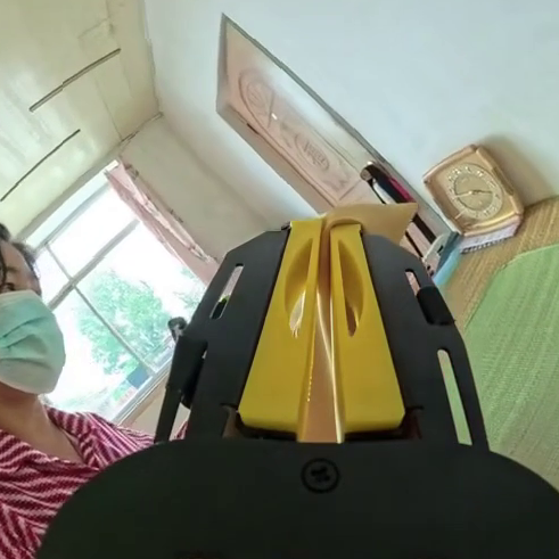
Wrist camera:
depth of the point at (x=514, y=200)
approximately 41.9 inches
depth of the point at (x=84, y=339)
approximately 136.7 inches
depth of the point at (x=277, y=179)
approximately 107.6 inches
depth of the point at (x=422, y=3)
approximately 30.0 inches
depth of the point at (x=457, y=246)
approximately 57.0 inches
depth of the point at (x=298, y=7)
approximately 45.1 inches
